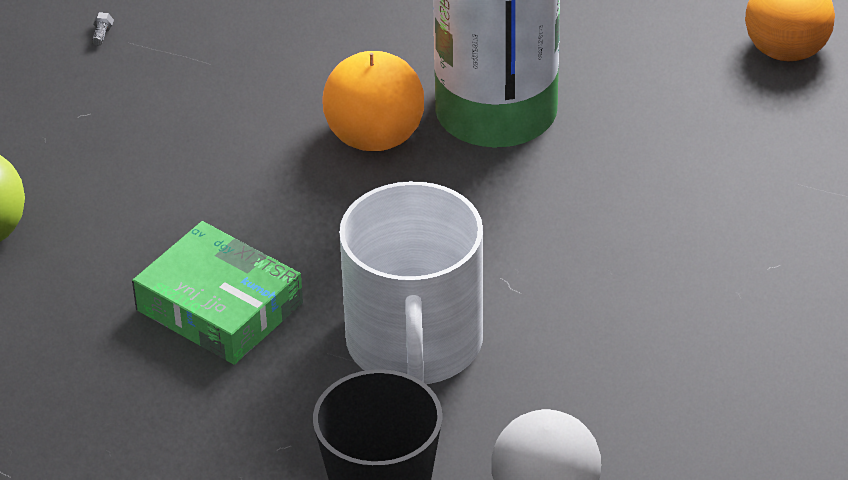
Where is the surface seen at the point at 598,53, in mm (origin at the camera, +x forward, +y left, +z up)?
(1900, -128, 137)

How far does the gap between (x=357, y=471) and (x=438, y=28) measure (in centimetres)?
39.8

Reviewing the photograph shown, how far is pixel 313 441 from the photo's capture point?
162.9 cm

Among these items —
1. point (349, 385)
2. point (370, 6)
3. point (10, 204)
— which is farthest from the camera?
point (370, 6)

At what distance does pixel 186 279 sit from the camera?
169.5cm

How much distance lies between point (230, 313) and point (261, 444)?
95 mm

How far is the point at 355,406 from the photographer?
61.65 inches

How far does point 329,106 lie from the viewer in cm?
179.7

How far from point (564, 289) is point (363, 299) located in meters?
0.164

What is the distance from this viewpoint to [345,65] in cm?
180.0

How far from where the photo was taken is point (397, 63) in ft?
5.903

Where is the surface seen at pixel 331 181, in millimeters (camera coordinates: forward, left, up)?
(1805, 65, 41)

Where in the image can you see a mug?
[415,308]

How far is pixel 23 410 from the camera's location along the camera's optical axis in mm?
1653

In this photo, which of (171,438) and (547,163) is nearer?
(171,438)

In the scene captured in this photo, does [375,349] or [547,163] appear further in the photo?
[547,163]

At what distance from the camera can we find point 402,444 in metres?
1.583

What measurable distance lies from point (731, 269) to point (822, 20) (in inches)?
9.00
